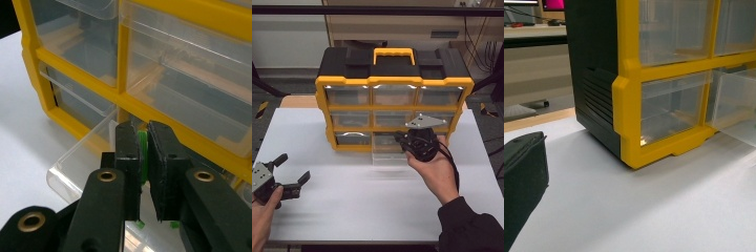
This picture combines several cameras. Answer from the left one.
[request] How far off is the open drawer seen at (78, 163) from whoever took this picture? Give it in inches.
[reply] 7.6
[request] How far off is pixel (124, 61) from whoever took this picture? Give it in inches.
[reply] 7.2
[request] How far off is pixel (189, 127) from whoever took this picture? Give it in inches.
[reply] 7.1
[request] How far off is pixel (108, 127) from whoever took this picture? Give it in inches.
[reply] 8.5
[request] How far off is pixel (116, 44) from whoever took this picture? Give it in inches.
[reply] 7.1
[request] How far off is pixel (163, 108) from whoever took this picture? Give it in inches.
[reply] 7.4
